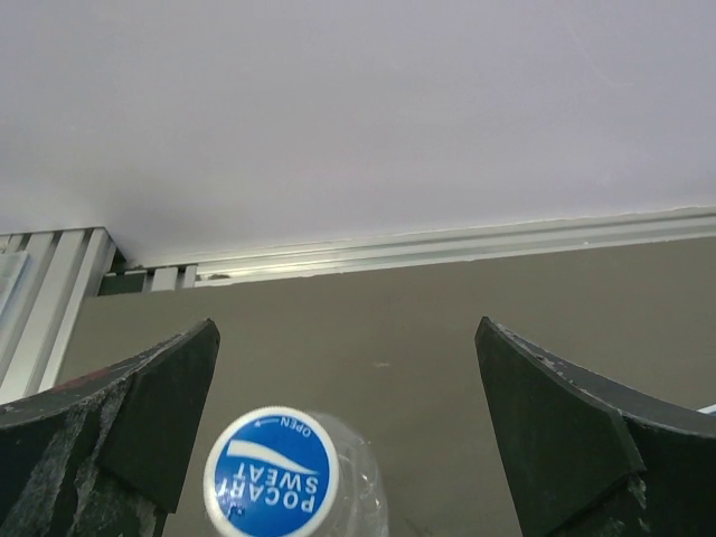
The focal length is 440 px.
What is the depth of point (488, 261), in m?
0.39
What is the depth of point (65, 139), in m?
0.34
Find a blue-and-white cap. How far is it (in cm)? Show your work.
Pixel: (271, 473)
Edge pixels: (205, 472), (338, 472)
Span in the image = 338 - 205 = 133 px
True span ≈ 2.8 cm
Depth = focal length × true span / span in the image = 440 × 2.8 / 133 = 9.3 cm
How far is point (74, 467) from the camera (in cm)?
7.3
